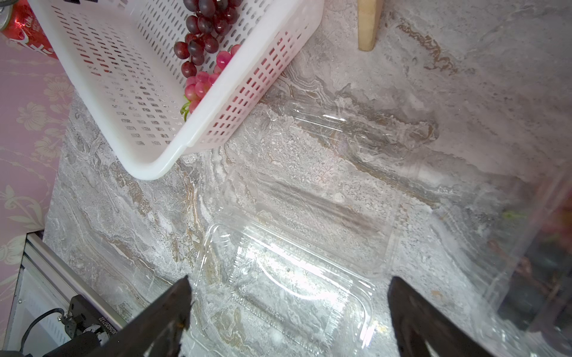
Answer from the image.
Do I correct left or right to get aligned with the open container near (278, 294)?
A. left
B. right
A. left
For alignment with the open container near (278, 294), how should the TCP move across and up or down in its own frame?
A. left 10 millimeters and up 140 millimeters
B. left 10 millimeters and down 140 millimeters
B. left 10 millimeters and down 140 millimeters
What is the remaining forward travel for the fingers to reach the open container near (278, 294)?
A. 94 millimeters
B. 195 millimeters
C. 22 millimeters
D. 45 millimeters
A. 94 millimeters
